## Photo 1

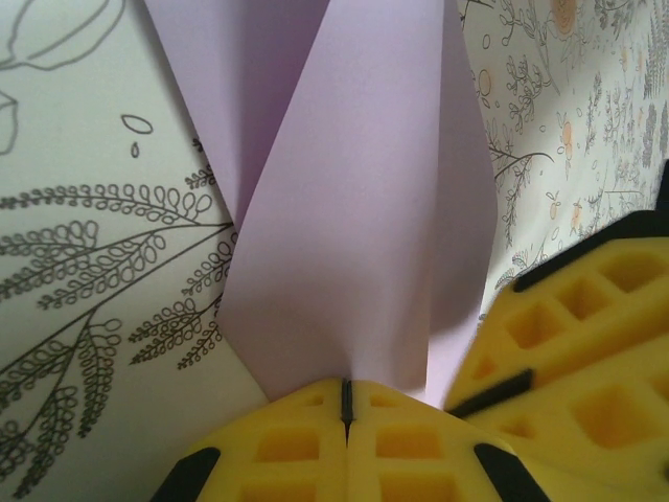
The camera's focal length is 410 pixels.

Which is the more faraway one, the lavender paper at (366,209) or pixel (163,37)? The lavender paper at (366,209)
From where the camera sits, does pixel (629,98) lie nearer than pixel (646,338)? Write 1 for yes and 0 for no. 0
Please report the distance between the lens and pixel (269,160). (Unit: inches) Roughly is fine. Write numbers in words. Three inches
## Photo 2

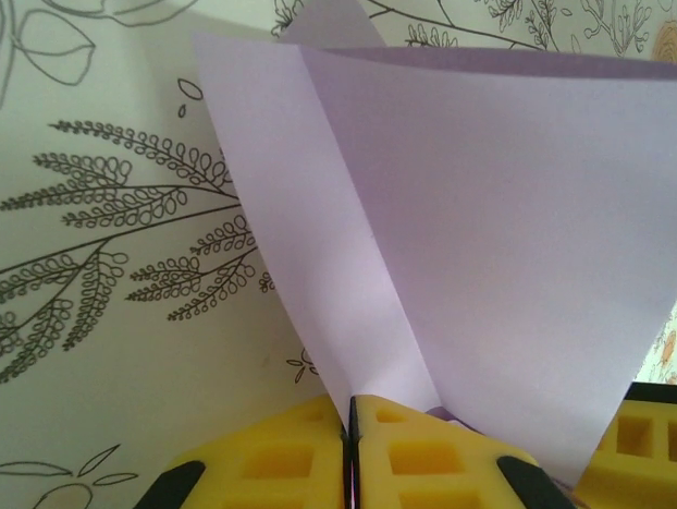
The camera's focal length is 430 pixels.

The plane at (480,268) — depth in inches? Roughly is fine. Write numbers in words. Three inches
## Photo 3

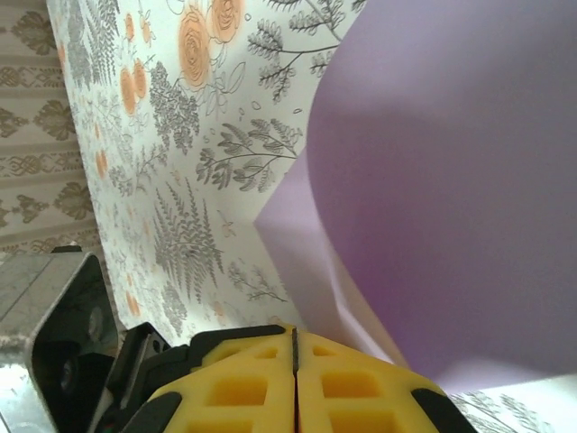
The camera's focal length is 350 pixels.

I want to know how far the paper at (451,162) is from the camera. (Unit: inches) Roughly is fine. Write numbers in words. Four inches
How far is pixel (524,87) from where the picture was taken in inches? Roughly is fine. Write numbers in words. Three inches
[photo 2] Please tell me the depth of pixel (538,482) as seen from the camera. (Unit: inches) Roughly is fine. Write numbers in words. Two inches
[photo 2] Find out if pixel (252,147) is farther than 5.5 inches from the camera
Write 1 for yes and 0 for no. 0
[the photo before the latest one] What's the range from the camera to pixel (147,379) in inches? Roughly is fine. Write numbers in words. Three inches
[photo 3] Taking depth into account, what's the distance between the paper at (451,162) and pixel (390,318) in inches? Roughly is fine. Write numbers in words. Two inches
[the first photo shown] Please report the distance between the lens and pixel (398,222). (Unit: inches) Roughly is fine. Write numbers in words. Four inches
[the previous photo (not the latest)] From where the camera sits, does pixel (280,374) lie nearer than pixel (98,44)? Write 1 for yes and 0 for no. 0
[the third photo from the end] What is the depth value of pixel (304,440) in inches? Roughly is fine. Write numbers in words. Three inches
